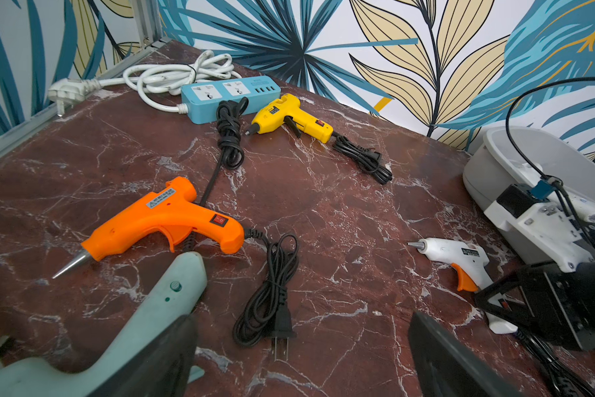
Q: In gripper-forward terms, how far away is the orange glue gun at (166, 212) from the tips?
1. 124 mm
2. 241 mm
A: 1. 124 mm
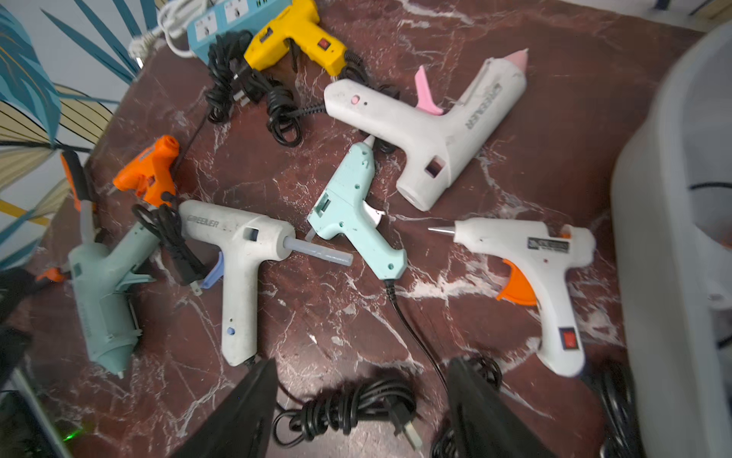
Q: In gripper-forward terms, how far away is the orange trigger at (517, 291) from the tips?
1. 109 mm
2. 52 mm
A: 1. 109 mm
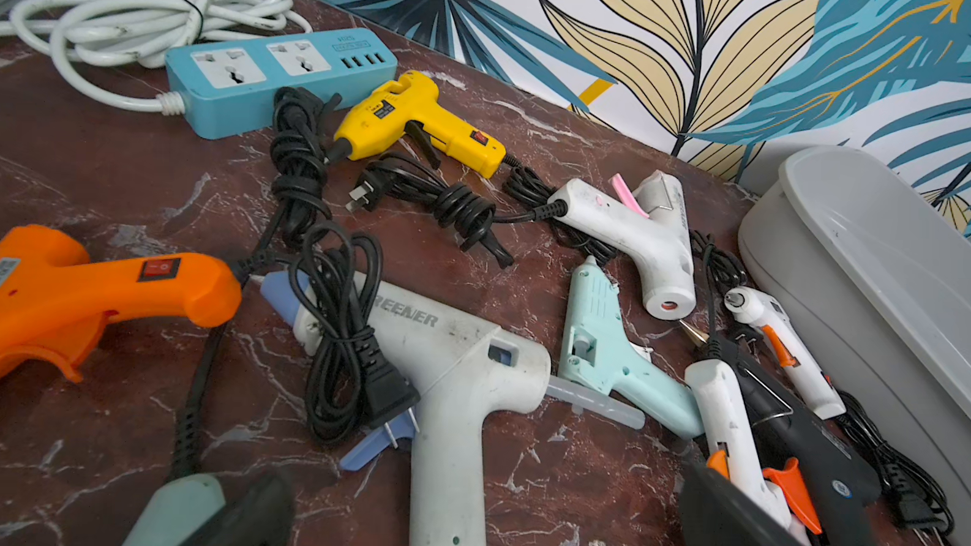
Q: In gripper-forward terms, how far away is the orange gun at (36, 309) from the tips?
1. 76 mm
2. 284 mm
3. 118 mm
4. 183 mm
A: 1. 76 mm
